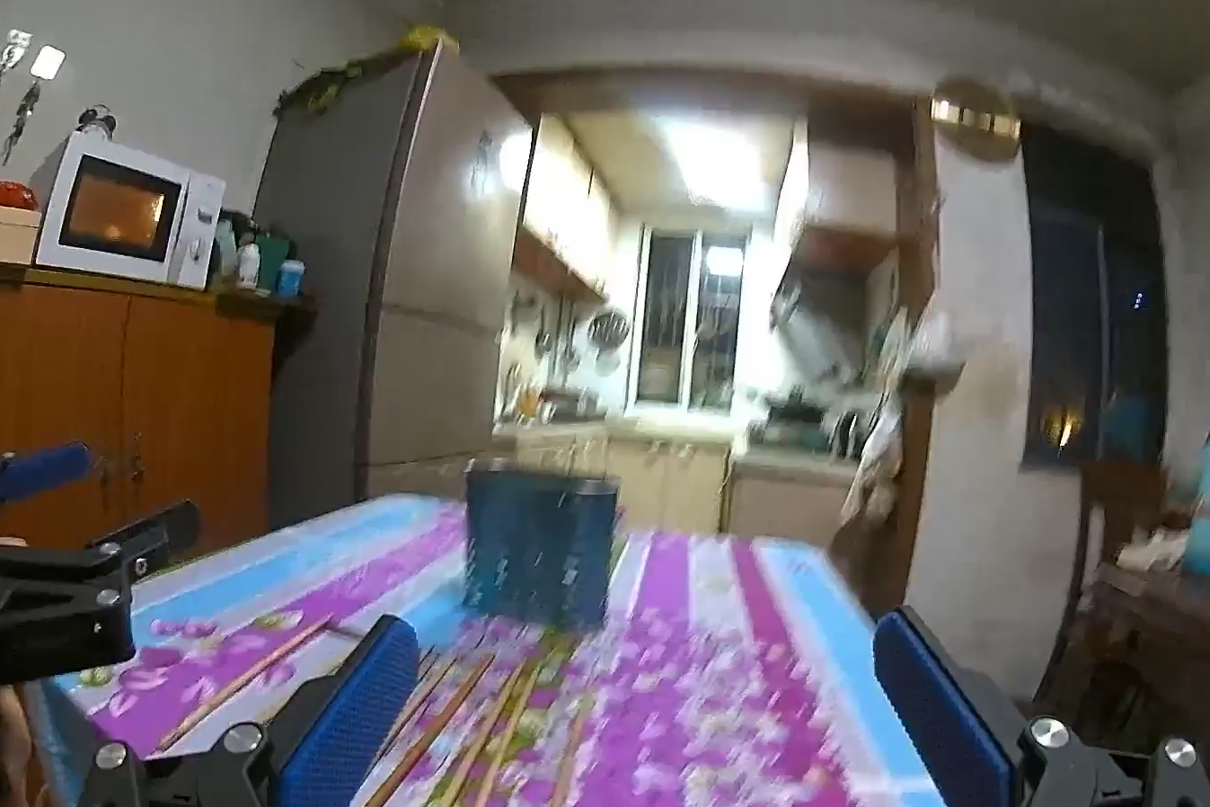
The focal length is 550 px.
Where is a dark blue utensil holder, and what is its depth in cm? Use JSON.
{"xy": [542, 530], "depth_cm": 48.9}
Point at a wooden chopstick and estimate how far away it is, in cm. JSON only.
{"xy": [581, 713], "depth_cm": 36.1}
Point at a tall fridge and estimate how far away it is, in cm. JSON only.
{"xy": [397, 206], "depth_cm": 101.6}
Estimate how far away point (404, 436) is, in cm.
118.5
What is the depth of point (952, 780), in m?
0.07
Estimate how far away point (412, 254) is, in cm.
110.4
